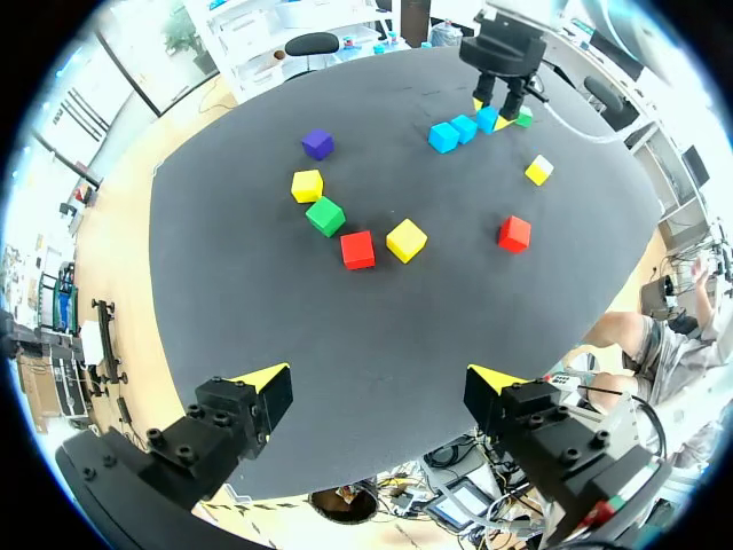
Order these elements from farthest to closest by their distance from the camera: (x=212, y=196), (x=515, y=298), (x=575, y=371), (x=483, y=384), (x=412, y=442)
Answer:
(x=575, y=371) → (x=212, y=196) → (x=515, y=298) → (x=412, y=442) → (x=483, y=384)

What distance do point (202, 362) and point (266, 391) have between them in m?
0.26

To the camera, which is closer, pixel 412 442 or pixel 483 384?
pixel 483 384

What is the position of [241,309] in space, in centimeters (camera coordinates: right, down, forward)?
(-16.7, 3.6, 26.1)

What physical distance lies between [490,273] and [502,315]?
51 millimetres

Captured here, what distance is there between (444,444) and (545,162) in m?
0.40

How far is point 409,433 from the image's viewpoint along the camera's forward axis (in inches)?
8.85

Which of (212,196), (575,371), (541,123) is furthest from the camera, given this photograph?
(575,371)

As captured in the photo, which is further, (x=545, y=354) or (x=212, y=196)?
(x=212, y=196)

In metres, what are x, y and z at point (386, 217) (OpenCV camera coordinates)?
(0.011, -0.075, 0.279)

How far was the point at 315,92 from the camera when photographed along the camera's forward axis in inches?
13.57

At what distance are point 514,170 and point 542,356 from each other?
0.27m

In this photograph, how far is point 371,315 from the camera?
25.5cm

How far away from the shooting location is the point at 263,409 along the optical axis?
0.08 metres

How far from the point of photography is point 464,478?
563 mm

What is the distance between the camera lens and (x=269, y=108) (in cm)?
34.1

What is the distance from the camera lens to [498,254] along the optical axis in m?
0.27

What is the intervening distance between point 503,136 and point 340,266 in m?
0.34

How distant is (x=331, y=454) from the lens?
0.22 m

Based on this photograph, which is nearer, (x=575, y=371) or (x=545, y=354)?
(x=545, y=354)

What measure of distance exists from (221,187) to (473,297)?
39.4cm

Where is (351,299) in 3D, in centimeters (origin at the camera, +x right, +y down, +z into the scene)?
(-2.9, 2.1, 25.9)

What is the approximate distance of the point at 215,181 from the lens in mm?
307
